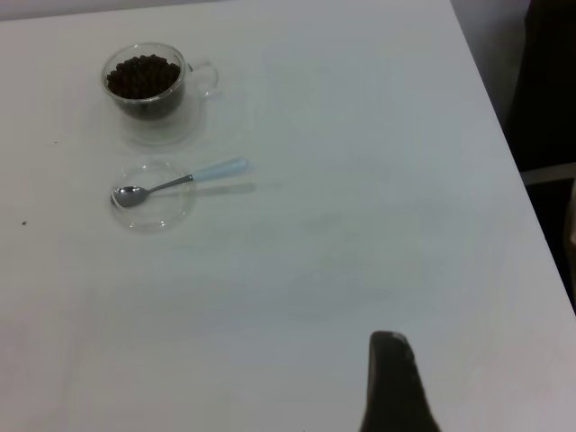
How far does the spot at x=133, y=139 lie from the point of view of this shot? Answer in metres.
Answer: Approximately 0.615 m.
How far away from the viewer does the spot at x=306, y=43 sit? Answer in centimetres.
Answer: About 68.8 cm.
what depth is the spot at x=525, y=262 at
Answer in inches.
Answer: Depth: 20.6 in.
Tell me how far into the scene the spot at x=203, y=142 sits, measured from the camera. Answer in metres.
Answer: Around 0.611 m.
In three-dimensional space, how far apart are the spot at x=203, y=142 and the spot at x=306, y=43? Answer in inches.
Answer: About 7.7 in, straight-line.
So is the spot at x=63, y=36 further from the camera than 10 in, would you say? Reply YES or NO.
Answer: YES.
